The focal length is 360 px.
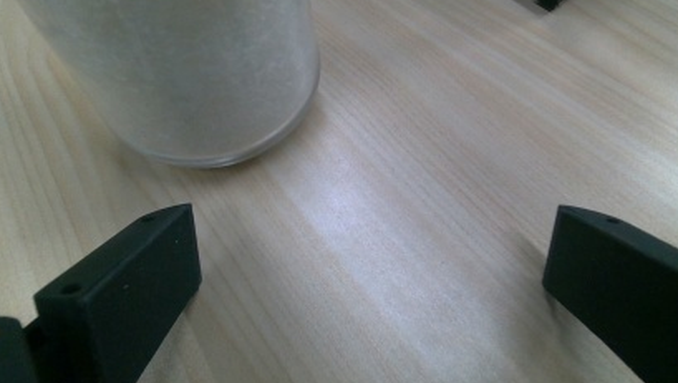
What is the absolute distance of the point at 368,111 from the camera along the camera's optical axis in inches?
6.32

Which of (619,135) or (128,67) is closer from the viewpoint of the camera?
(128,67)

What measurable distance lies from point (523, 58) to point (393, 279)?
13.3cm

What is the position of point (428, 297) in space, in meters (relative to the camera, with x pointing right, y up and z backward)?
(0.031, -0.036, -0.123)

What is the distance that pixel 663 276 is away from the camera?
66 mm

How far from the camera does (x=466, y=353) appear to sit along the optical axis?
114 millimetres

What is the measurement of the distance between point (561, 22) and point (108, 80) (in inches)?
8.52

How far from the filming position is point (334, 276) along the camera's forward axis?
0.126 meters

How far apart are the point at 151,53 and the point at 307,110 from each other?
0.212 ft

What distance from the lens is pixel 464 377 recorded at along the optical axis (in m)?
0.111

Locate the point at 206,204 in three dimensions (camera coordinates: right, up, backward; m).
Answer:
(-0.051, -0.005, -0.139)

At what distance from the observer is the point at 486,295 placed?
0.405ft

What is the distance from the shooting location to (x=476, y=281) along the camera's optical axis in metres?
0.126

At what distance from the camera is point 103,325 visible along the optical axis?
6.1 cm

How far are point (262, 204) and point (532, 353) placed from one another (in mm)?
106

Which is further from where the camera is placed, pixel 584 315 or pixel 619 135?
pixel 619 135

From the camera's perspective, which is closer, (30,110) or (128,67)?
(128,67)
